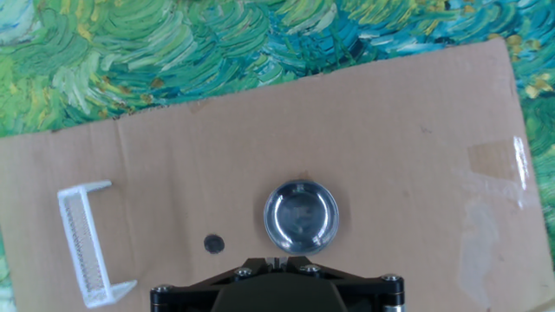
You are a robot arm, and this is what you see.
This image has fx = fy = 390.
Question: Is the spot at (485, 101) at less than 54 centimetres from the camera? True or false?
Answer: true

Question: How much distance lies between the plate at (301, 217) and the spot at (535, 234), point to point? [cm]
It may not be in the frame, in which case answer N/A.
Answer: about 24.9 centimetres

